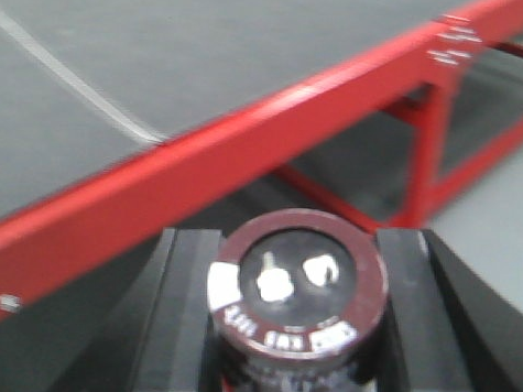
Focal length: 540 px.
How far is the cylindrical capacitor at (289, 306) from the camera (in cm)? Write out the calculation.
Physical size: about 3.0 cm
Opposite edges: (209, 306), (384, 306)
Apparent size = 384 - 209 = 175 px
Depth = focal length * physical size / apparent size = 540 * 3.0 / 175 = 9.3 cm
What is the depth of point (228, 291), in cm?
9.5
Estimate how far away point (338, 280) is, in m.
0.096
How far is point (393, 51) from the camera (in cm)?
85.5
